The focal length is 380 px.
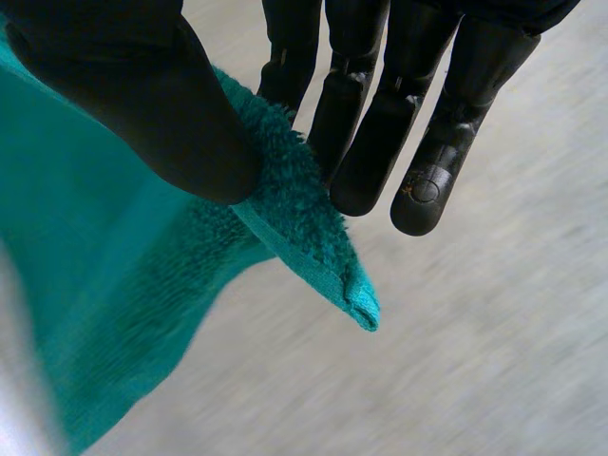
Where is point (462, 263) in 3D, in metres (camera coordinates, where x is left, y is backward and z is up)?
(-0.260, -0.601, -0.062)

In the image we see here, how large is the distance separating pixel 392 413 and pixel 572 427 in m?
0.273

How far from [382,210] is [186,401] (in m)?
0.409

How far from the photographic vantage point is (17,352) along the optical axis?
518 mm

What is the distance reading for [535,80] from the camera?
0.698 metres

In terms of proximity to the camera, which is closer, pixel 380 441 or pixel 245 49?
pixel 380 441

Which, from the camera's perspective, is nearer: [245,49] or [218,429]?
[218,429]

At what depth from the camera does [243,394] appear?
20.86 inches

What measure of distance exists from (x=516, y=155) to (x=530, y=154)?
0.028 metres

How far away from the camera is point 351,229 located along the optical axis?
59.9 cm

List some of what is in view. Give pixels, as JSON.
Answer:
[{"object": "towel", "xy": [294, 218]}]

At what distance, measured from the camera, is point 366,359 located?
1.819 ft

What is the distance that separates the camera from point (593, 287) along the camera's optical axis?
60.9cm

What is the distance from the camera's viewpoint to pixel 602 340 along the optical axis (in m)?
0.588

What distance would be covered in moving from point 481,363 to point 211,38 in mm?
716

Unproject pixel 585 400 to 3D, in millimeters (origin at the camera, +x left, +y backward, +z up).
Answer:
(-433, -563, -267)

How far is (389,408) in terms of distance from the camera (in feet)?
1.775
